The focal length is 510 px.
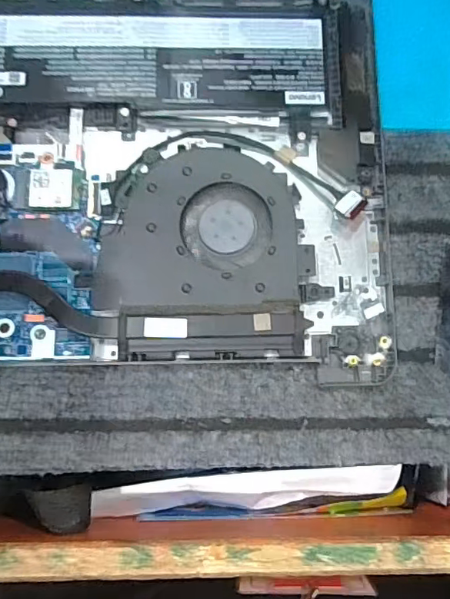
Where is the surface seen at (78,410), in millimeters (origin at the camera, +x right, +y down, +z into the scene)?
(-72, 57, 258)

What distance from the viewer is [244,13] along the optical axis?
0.989 feet

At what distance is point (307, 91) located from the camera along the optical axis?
0.283 m

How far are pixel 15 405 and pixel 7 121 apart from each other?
15.1cm

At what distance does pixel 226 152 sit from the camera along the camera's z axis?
28.0cm

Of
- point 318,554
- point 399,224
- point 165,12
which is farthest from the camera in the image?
point 165,12

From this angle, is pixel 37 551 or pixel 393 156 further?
pixel 393 156

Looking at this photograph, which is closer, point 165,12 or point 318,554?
point 318,554

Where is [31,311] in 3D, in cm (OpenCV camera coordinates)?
(-9.6, 0.7, 26.4)

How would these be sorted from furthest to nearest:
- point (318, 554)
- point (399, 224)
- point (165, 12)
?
point (165, 12)
point (399, 224)
point (318, 554)

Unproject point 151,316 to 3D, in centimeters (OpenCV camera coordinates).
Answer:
(-3.6, 0.9, 25.7)

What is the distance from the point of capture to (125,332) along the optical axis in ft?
0.835

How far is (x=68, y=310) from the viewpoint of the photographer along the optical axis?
263 mm

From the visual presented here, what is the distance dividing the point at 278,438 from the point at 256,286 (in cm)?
7.8

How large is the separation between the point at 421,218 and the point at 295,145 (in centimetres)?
8.0

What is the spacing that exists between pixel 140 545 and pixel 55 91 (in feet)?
0.789

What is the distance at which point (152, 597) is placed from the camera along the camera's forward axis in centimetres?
39.5

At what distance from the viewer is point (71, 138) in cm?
28.9

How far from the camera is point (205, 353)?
25.3 cm

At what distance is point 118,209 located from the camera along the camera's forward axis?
0.906ft

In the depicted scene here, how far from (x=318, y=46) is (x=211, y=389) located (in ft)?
0.648

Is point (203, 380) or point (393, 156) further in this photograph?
point (393, 156)

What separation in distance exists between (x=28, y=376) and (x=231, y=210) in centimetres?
13.4
